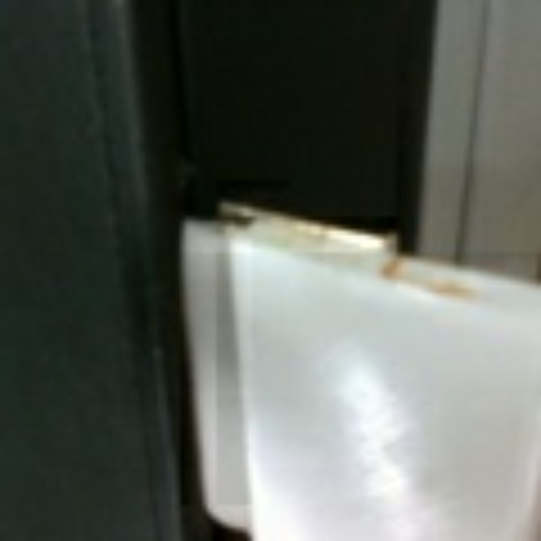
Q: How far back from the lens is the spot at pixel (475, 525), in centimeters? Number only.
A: 6.0
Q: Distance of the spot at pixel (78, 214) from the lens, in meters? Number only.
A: 0.082
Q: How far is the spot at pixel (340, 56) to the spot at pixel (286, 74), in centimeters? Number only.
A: 0.8
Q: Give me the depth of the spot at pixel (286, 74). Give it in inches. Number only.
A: 3.0
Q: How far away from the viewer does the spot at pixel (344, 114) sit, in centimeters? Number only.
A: 8.3
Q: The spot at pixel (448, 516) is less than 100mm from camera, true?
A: yes
